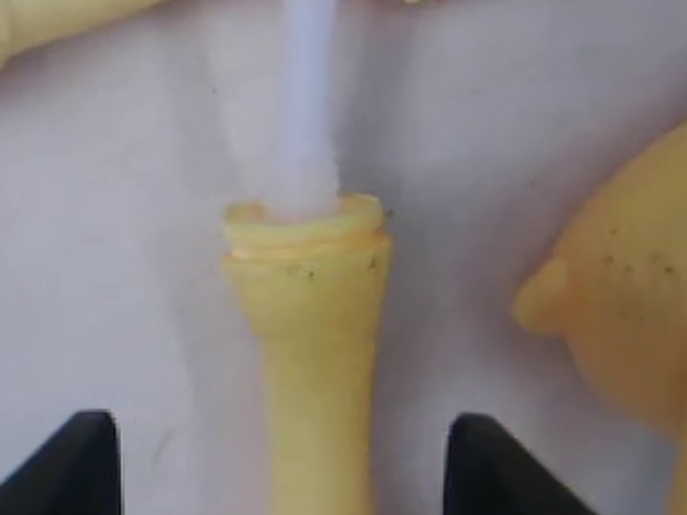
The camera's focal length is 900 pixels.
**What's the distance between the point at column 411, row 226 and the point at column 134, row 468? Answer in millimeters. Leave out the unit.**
99

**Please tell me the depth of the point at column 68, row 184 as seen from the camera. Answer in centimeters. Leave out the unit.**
22

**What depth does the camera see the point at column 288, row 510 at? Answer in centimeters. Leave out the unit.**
21

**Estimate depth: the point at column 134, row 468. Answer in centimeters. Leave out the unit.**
22

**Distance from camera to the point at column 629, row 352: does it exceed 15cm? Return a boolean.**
true

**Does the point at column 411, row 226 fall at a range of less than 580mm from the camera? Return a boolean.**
true

